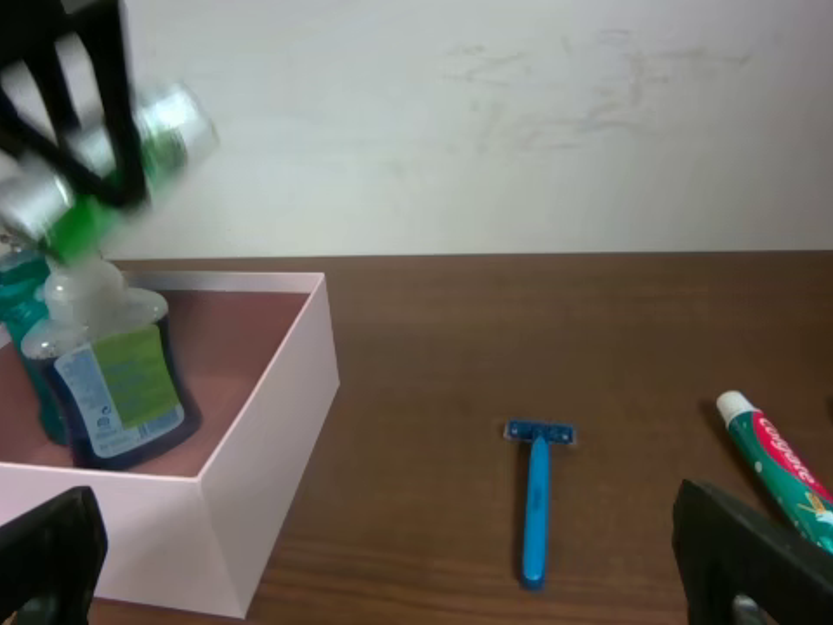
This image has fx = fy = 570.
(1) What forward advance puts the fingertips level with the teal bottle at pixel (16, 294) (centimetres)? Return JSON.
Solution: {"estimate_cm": 23.0}
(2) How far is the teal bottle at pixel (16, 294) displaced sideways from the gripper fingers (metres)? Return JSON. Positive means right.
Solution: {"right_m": -0.212}
